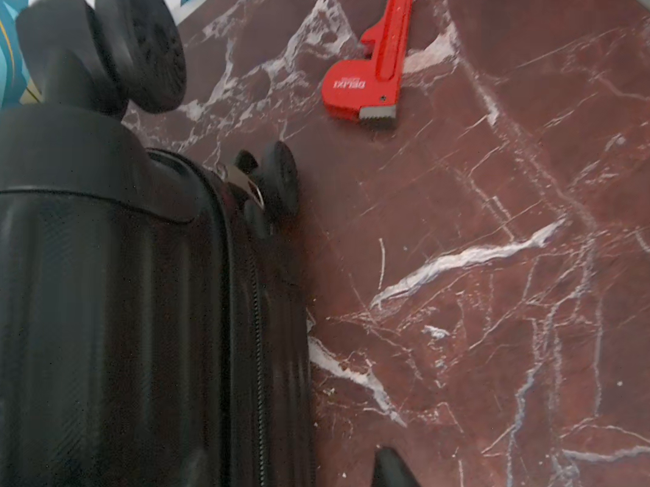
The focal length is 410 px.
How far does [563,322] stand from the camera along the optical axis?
0.264 meters

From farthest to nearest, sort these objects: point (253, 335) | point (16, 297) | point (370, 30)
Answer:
1. point (370, 30)
2. point (253, 335)
3. point (16, 297)

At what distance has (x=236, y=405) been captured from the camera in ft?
0.561

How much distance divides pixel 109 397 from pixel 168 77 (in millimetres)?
118

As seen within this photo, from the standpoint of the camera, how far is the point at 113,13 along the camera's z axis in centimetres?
14.1

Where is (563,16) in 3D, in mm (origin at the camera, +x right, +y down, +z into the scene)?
(166, -150, 304)

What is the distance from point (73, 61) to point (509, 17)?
0.987 ft

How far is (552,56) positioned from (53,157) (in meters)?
0.317

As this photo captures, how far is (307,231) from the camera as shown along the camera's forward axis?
0.319m

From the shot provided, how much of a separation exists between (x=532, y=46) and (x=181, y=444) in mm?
322

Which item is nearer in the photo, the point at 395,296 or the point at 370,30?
the point at 395,296

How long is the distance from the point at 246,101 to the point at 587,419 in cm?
32.4

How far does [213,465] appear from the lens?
15.3 cm

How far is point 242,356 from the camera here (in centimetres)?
18.2

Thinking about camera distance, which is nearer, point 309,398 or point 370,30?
point 309,398

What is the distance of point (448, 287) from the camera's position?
28.4 cm

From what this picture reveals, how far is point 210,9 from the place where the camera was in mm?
393

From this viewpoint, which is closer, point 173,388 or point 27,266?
point 27,266

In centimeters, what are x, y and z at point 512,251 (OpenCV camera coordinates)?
(11.9, 0.4, 27.9)

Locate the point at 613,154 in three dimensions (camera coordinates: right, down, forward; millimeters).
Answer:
(180, -52, 277)

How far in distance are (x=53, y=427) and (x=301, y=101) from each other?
0.294 metres

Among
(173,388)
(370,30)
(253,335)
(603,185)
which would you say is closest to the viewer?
(173,388)

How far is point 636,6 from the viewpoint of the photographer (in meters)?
0.292
